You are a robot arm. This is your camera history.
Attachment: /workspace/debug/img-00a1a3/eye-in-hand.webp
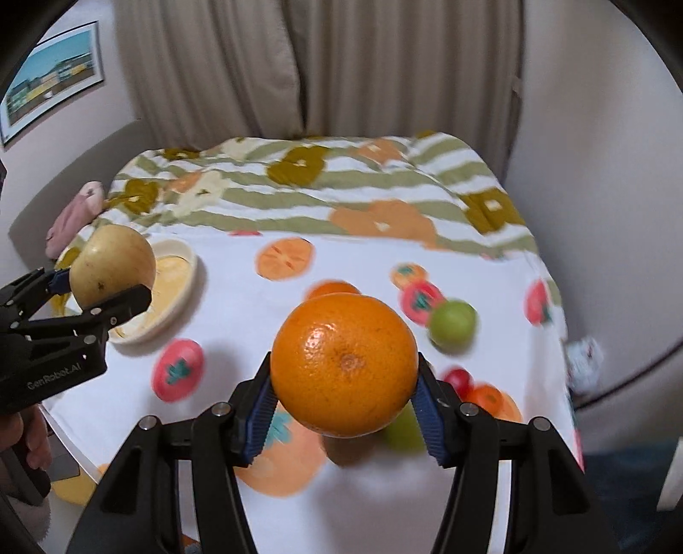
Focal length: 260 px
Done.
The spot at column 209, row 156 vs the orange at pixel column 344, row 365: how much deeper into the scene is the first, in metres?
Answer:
~1.088m
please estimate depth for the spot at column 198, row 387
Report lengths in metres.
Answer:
~0.238m
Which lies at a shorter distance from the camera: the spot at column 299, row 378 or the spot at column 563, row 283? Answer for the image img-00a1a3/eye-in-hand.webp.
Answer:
the spot at column 299, row 378
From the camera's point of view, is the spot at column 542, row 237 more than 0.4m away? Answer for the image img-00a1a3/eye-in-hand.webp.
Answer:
yes
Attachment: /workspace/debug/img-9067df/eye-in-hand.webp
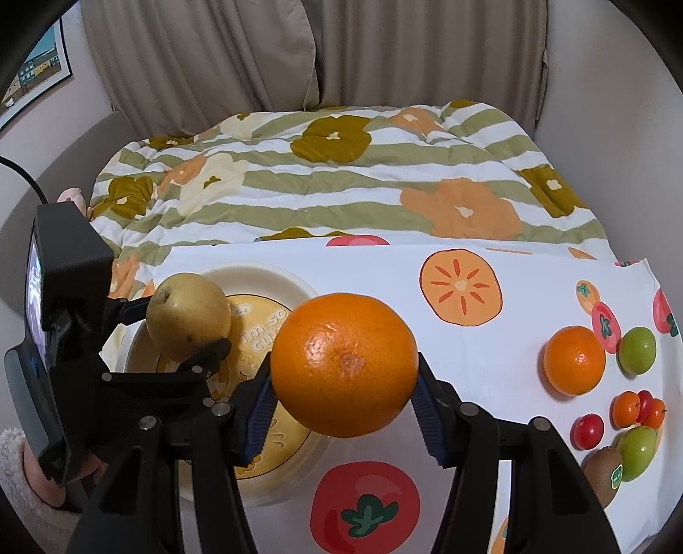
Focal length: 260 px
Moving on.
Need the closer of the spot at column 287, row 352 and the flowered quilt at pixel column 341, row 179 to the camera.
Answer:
the spot at column 287, row 352
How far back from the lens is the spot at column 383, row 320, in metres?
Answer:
~0.094m
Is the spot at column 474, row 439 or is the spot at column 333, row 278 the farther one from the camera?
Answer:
the spot at column 333, row 278
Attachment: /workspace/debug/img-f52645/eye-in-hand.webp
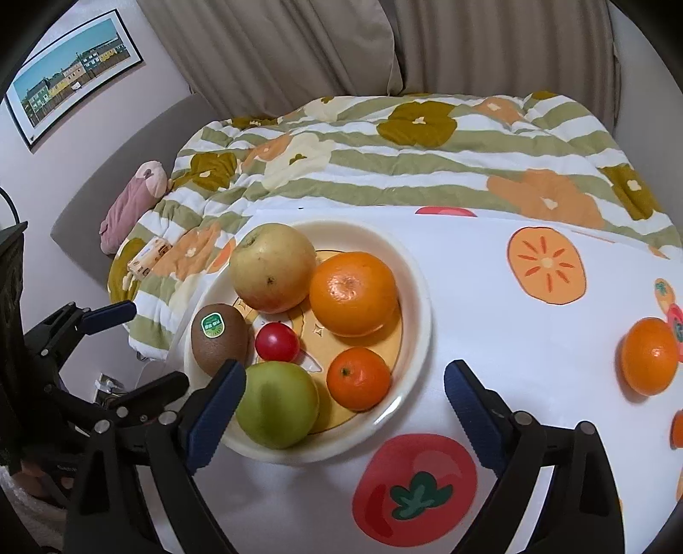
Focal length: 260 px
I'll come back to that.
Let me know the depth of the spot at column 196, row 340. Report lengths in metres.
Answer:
~0.181m
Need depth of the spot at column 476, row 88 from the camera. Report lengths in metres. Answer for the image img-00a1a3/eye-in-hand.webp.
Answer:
~0.818m
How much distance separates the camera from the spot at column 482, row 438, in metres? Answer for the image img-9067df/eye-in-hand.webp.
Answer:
~0.057m
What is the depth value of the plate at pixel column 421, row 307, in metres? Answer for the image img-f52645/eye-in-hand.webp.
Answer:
~0.154m
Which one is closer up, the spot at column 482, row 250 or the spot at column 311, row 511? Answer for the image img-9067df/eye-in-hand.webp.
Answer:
the spot at column 311, row 511
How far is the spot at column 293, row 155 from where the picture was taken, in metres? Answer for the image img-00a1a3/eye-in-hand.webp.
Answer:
~0.925m
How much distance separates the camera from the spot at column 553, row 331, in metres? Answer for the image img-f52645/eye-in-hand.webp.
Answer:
~0.144m
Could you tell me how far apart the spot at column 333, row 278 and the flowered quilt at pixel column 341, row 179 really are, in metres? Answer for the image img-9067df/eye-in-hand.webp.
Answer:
~0.459m
